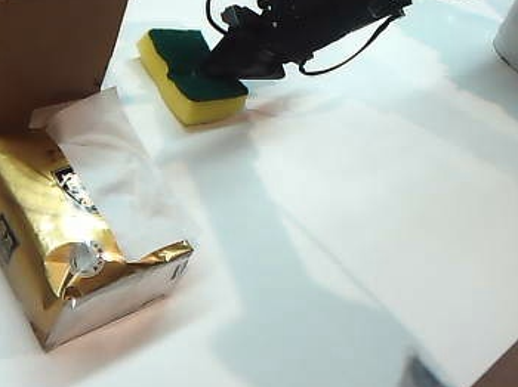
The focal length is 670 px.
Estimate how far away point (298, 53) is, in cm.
61.1
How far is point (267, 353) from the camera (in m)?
0.481
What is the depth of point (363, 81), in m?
0.787
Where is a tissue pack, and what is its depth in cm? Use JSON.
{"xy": [71, 276], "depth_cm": 40.0}
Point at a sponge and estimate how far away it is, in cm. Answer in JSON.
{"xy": [173, 55], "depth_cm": 63.6}
